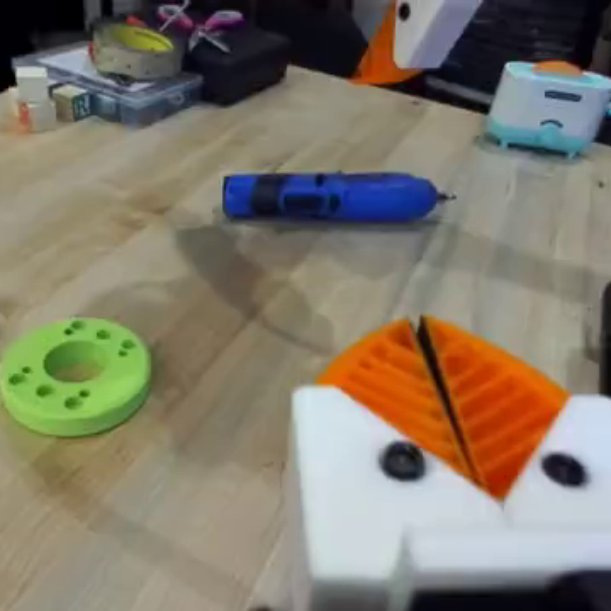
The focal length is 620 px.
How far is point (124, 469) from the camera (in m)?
0.34
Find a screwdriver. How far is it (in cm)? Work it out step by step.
Location: (328, 197)
Opposite edges: (223, 197), (450, 197)
Size in the image = 450 - 223 = 227 px
True size: about 22.0 cm
Distance from the camera = focal length * true size / size in the image = 620 * 22.0 / 227 = 60.1 cm
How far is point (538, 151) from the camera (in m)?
0.79
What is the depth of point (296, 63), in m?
1.69
